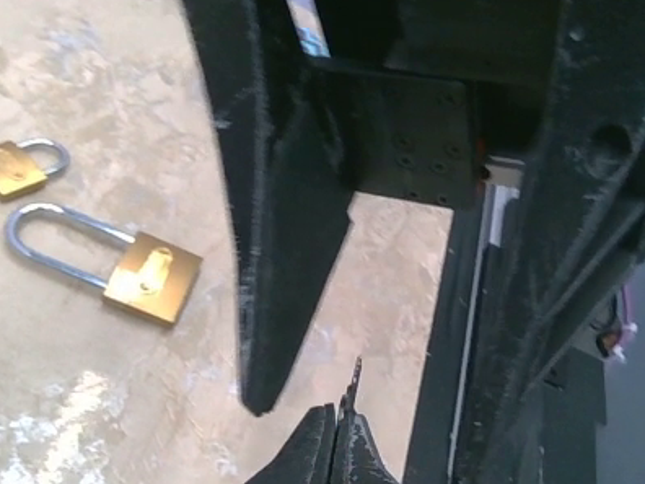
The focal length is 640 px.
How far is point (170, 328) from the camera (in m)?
0.397
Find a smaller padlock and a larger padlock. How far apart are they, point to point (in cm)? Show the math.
Smaller padlock: pixel (5, 167), depth: about 39.7 cm
Larger padlock: pixel (153, 277), depth: about 39.7 cm
Offset in the image plane: about 11.8 cm
Depth offset = 39.7 - 39.7 = 0.0 cm
Total distance = sqrt(offset in the image plane^2 + depth offset^2) = sqrt(11.8^2 + 0.0^2) = 11.8 cm
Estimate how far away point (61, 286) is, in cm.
38.3
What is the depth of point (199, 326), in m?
0.410
